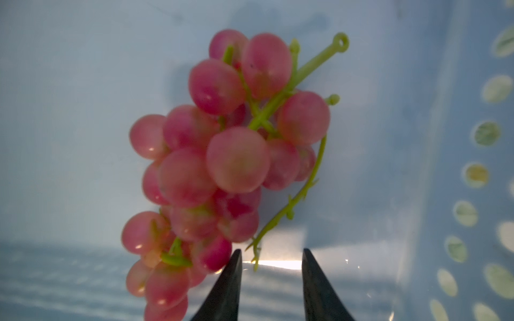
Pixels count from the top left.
Prompt: Left of the end effector or right of it, where's the stem at (300, 195)?
Response: For alignment with the stem at (300, 195), the direction of travel is right.

Prompt: In the camera on the hand, the stem at (300, 195) is how much up or down from the gripper center line in centimeters?
Response: According to the wrist camera, the stem at (300, 195) sits relative to the claw's center line at 2.8 centimeters up.

Prompt: How far should I advance the hand so its fingertips are level with the stem at (300, 195) in centimeters?
Response: Projected onto the approach axis, the distance from the fingertips to the stem at (300, 195) comes to 1.5 centimeters.

